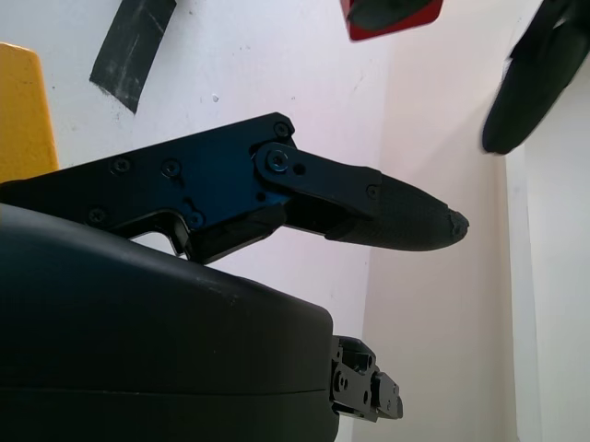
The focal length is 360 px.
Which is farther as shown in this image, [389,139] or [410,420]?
[389,139]

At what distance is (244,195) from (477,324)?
0.520 metres

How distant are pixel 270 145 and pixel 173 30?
0.589 feet

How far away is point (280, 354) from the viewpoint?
78 mm

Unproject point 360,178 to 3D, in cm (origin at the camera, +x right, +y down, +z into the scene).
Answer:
(1.4, -1.1, 9.0)

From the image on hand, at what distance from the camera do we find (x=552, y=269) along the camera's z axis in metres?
0.550

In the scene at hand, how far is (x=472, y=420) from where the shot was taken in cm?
47.4

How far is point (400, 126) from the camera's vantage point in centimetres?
64.1

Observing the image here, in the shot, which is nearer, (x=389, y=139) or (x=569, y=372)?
(x=569, y=372)

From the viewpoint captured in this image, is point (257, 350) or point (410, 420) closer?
point (257, 350)

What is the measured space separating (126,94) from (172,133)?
3.5 centimetres

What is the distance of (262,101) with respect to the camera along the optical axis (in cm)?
30.4

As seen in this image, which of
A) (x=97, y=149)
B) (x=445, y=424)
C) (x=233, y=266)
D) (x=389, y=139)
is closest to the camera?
(x=97, y=149)

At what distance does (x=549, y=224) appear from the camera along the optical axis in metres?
0.568

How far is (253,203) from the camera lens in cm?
8.2

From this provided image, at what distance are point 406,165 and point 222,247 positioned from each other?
577 millimetres

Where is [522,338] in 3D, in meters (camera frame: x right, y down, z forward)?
(0.252, 0.134, 0.412)

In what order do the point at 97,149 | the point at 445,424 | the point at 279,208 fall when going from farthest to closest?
the point at 445,424 > the point at 97,149 > the point at 279,208

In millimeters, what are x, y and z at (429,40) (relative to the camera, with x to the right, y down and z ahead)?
(239, -342, 679)

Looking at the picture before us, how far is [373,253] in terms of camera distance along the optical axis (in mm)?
582

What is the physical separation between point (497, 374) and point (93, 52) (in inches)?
21.71

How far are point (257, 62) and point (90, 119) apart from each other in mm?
163

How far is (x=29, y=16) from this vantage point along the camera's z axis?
14.9 centimetres
